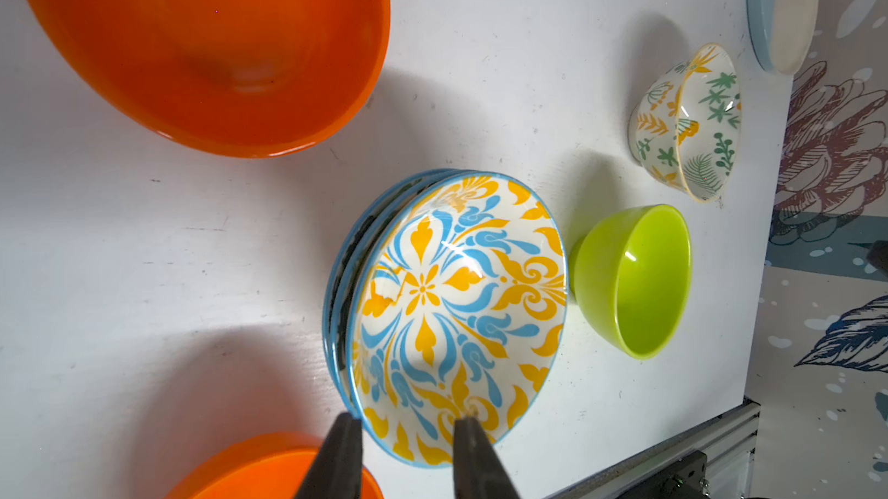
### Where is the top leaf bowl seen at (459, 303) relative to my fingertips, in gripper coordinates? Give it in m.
0.027 right, 0.045 down, 0.105 forward

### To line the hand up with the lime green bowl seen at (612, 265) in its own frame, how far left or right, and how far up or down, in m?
0.139 right, 0.051 down

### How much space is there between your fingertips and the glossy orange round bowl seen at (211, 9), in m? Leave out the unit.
0.170

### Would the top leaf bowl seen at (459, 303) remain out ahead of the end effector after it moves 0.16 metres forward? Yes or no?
no

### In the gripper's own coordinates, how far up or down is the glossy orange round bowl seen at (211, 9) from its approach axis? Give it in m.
0.093 up

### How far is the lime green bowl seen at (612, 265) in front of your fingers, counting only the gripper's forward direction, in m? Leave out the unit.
0.153

